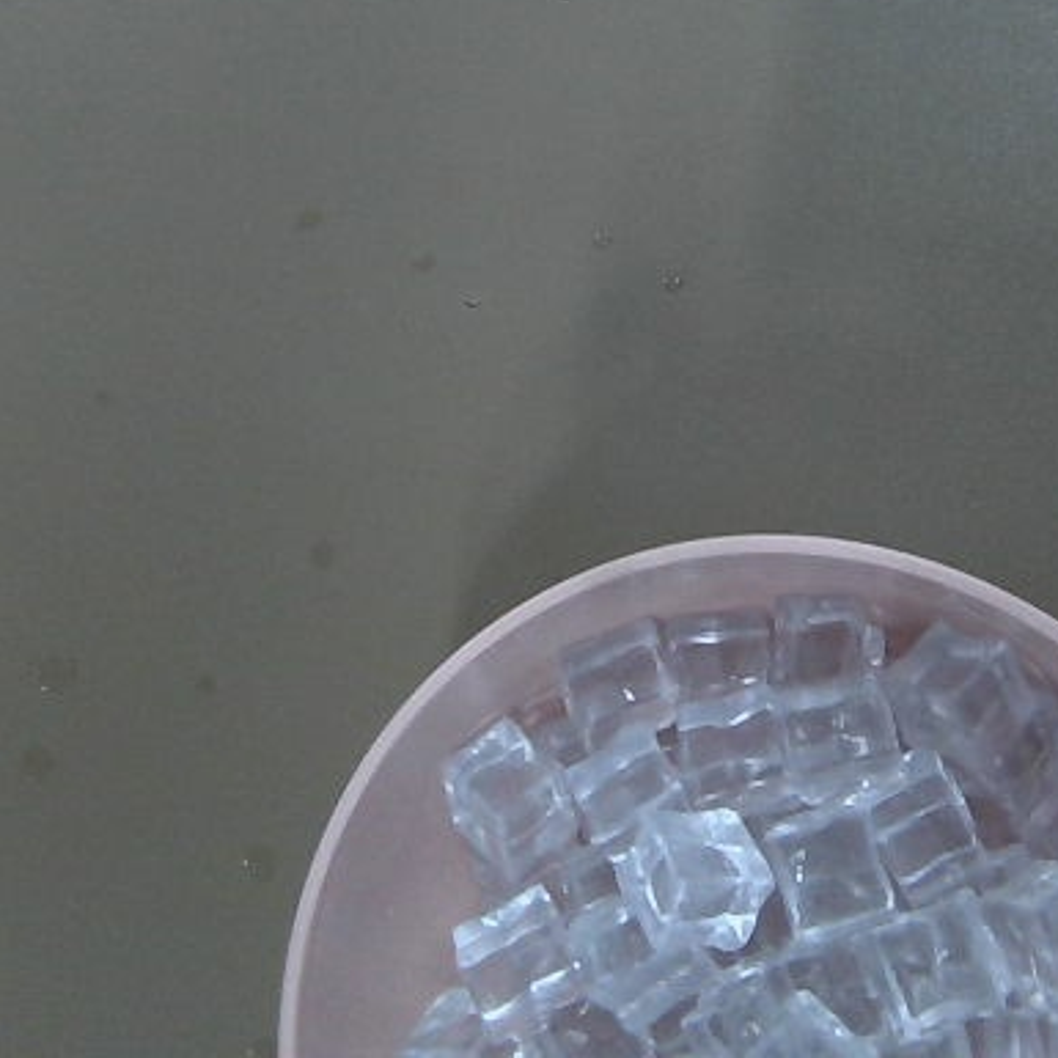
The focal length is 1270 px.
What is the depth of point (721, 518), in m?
0.351
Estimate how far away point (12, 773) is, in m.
0.385
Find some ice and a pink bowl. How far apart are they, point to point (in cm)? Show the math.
Ice: pixel (691, 872), depth: about 27.2 cm
Pink bowl: pixel (386, 891), depth: about 28.4 cm
Offset in the image plane: about 6.9 cm
Depth offset = 28.4 - 27.2 = 1.2 cm
Total distance = sqrt(offset in the image plane^2 + depth offset^2) = sqrt(6.9^2 + 1.2^2) = 7.0 cm
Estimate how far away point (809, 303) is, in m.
0.353
